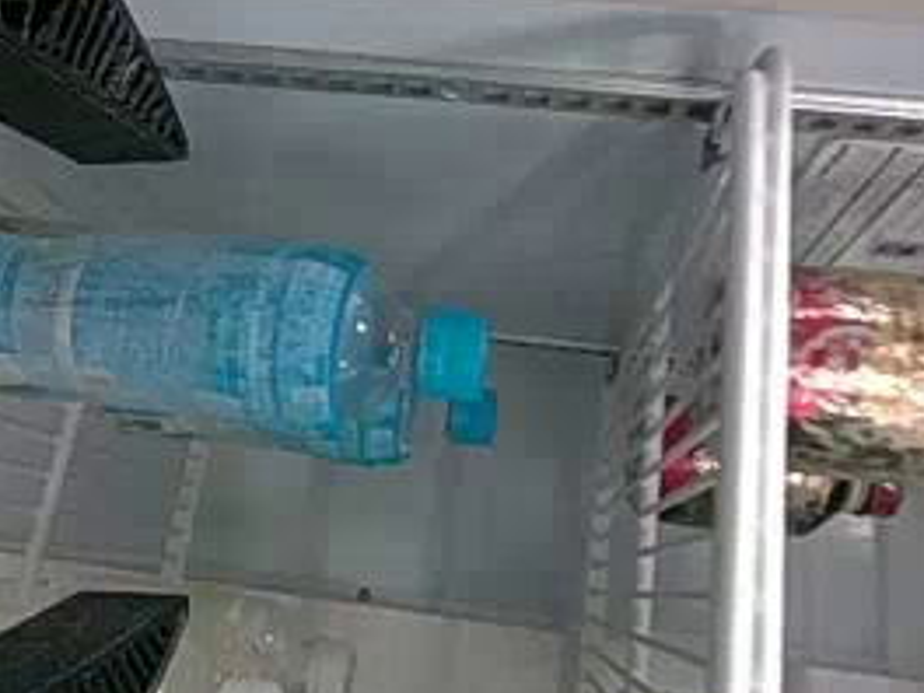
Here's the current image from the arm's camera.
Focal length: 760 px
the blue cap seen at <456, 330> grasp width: 2.2 cm.
